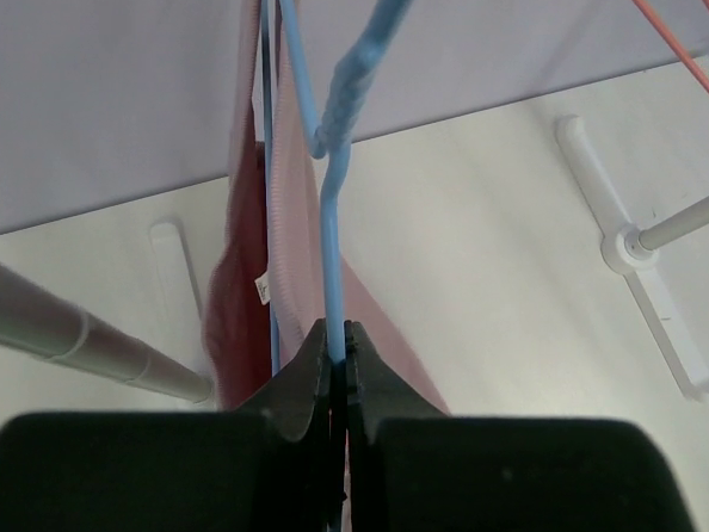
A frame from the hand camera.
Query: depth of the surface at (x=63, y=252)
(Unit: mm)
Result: ~494mm
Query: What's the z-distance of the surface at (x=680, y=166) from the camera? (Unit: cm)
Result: ~62.7cm
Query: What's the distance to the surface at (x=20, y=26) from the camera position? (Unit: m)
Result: ~0.287m
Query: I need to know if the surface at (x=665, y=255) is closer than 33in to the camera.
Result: yes
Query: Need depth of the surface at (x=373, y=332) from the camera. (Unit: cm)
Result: ~50.6cm
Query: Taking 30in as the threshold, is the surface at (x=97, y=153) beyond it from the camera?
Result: no
